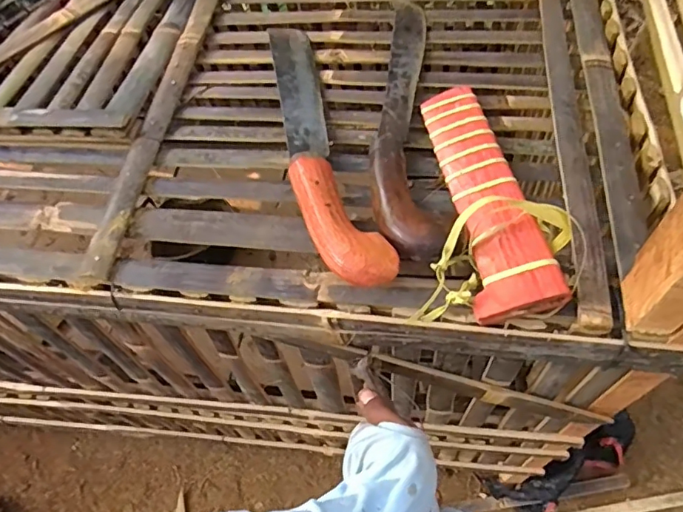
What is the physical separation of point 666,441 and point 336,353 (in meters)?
1.05

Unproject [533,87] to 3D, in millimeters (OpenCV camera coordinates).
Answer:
(209, -183, 573)

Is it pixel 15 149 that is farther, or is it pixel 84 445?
pixel 84 445

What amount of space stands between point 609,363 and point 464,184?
0.20 m

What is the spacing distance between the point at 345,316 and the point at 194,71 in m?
0.36

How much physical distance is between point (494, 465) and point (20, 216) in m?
0.83

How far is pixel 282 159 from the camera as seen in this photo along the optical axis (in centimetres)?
53.8

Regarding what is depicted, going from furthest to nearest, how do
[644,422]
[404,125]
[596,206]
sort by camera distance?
[644,422], [404,125], [596,206]

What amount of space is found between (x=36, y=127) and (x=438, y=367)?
49.4cm

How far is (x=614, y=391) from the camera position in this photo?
54.2cm

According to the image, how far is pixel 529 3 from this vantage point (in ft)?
2.12

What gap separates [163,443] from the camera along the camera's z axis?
1225 mm

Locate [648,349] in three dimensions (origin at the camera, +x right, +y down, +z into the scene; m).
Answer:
(0.245, 0.075, 0.419)

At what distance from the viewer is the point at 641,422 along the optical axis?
1215mm

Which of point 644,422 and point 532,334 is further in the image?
point 644,422

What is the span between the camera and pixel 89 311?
51.1 centimetres

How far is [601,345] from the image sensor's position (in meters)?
0.42

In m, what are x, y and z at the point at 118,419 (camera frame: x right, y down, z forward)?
(-0.425, 0.311, 1.002)

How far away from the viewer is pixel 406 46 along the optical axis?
60.3cm

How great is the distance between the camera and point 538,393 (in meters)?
0.57

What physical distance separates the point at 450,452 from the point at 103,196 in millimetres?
718

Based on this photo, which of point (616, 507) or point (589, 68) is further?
point (616, 507)

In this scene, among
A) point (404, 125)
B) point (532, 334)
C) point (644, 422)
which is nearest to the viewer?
point (532, 334)
